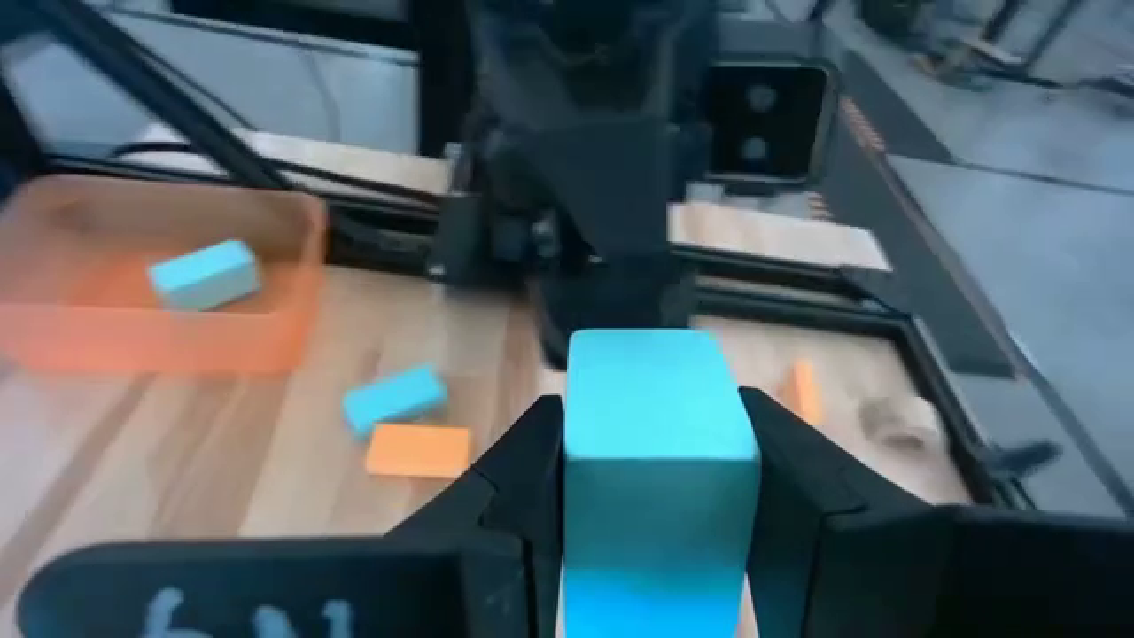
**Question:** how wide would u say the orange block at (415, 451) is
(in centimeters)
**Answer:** 3.1 centimeters.

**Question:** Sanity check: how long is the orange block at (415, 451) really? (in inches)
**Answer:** 2.4 inches.

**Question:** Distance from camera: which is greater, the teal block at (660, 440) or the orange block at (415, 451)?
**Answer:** The orange block.

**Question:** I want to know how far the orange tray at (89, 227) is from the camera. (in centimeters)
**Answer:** 42.1 centimeters.

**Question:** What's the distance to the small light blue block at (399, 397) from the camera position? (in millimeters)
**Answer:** 386 millimeters.

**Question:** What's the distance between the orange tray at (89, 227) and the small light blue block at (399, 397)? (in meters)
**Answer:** 0.272 meters.

